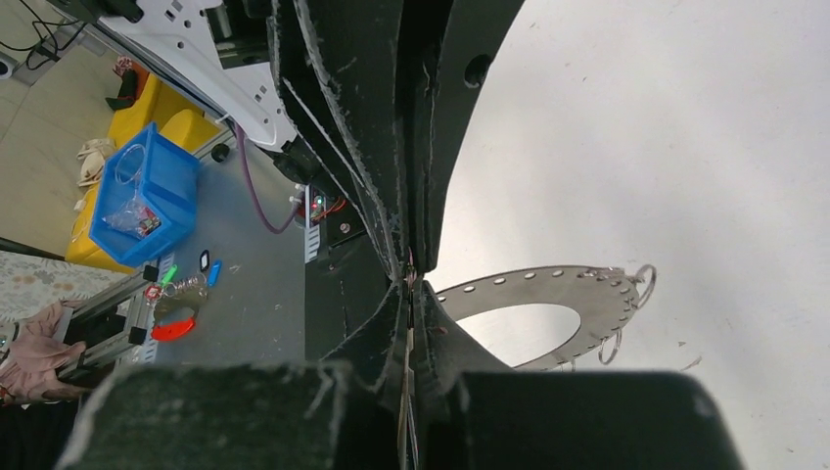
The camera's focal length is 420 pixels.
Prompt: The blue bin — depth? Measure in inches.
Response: About 32.1 inches

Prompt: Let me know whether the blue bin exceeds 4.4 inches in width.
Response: Yes

